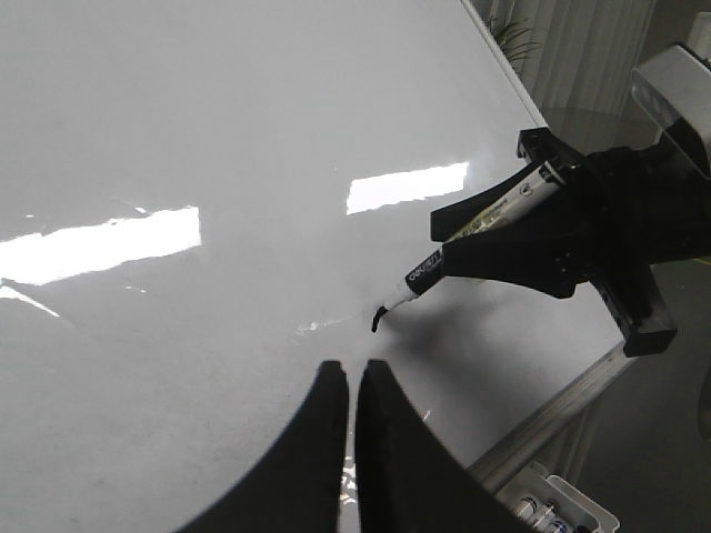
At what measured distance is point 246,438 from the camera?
0.257 meters

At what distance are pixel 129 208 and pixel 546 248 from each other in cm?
21.4

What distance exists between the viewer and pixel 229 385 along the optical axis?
0.863 feet

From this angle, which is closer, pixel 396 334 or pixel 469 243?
pixel 469 243

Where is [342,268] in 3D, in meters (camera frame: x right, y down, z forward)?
(-0.008, 0.015, 0.336)

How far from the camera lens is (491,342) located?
1.266ft

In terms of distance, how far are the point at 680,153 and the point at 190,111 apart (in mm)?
267

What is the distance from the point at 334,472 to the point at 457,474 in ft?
0.053

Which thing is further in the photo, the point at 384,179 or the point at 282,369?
the point at 384,179

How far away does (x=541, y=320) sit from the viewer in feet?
1.418

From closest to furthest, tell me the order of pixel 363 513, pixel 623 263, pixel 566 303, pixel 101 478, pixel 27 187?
pixel 363 513 < pixel 101 478 < pixel 27 187 < pixel 623 263 < pixel 566 303

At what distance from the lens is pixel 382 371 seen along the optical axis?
0.105 meters

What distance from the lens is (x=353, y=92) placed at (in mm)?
421

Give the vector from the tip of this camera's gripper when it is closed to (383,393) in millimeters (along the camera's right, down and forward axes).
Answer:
(5, -7, -21)

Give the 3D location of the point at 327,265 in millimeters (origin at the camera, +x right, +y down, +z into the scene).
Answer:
(-18, 13, 329)

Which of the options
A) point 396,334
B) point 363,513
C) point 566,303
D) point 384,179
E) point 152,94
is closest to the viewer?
point 363,513

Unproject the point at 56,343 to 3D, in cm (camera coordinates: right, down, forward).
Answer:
(-12.4, 4.1, 22.9)

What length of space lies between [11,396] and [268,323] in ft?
0.382

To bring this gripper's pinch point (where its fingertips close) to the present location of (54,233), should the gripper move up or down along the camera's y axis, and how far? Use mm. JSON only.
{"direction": "up", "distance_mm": 38}

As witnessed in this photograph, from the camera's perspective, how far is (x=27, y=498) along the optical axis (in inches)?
7.97

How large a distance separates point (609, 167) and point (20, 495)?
12.08 inches

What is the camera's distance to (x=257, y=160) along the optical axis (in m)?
0.333

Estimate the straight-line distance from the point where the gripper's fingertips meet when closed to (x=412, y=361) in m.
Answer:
0.225

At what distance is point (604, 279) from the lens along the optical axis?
0.290 metres

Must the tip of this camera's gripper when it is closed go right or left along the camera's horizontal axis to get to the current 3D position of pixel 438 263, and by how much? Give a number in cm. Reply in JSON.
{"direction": "right", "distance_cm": 4.9}

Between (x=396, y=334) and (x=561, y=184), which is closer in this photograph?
(x=561, y=184)

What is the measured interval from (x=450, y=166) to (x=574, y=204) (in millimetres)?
172
